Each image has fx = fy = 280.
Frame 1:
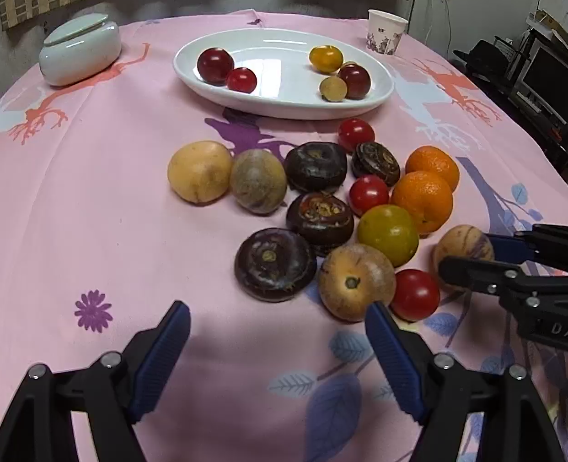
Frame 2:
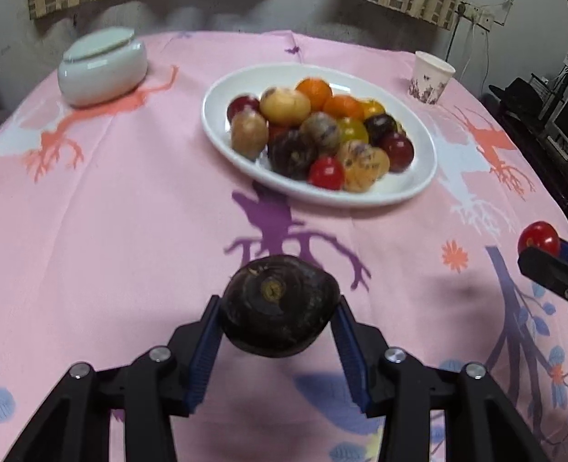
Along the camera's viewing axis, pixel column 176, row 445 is 5 inches out.
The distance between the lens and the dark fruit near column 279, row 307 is 4 inches.
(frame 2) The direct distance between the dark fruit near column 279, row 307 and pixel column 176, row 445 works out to 5 inches.
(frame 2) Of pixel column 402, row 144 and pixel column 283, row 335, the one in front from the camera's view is pixel column 283, row 335.
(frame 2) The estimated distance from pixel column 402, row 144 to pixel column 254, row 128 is 6 inches.
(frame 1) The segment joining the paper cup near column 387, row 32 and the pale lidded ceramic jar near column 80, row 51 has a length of 19 inches.
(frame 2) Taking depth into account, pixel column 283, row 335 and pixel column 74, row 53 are 16 inches apart.
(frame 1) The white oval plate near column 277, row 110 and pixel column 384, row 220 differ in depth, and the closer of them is pixel column 384, row 220.
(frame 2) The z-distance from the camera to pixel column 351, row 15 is 31 inches.
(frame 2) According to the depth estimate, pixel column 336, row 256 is 8 inches from the camera.
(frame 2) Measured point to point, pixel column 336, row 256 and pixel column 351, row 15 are 40 inches apart.
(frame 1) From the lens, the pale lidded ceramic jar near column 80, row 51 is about 10 inches away.
